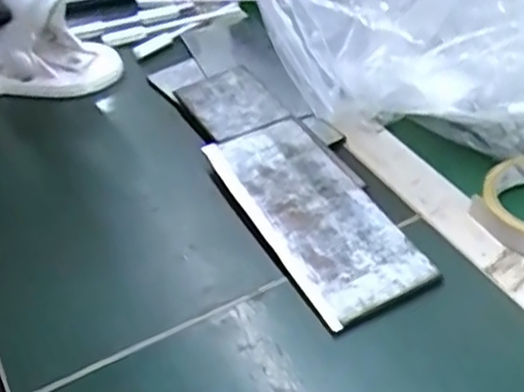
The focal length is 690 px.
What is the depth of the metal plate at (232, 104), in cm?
60.8
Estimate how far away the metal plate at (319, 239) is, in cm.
50.4
